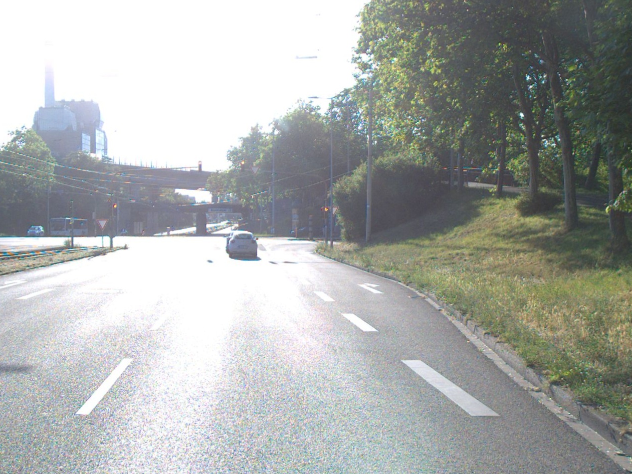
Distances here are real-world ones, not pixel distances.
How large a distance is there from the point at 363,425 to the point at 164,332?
6.27 m

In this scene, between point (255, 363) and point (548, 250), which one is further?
point (548, 250)

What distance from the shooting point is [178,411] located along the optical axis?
6.84 metres

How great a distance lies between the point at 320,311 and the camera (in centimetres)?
1573

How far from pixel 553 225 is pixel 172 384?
2911 cm

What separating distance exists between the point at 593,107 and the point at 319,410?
10.4m

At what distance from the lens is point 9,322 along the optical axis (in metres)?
13.3

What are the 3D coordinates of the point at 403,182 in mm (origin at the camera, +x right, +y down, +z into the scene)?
(6588, -3926, 60971)

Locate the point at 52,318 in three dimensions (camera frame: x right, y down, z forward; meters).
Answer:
(-4.63, 1.36, 13.94)

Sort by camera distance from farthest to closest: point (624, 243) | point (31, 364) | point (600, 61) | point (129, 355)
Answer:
point (624, 243), point (600, 61), point (129, 355), point (31, 364)

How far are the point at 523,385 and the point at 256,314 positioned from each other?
7.36 meters

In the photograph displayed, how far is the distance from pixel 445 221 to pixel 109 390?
44.8 meters

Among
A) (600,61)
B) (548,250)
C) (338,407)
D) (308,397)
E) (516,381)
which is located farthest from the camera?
(548,250)

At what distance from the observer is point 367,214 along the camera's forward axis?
57.2m

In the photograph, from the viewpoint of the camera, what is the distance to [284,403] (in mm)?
7210

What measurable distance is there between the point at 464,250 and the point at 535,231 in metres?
3.16

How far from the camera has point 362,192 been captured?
62.6 meters

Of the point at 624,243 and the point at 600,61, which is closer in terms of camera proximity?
the point at 600,61

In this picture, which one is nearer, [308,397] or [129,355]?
[308,397]

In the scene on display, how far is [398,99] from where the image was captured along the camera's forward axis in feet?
131

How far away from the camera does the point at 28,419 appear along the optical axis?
640 cm

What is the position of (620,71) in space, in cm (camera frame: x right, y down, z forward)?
(547, -283, 1478)

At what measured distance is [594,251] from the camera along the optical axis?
24.7m
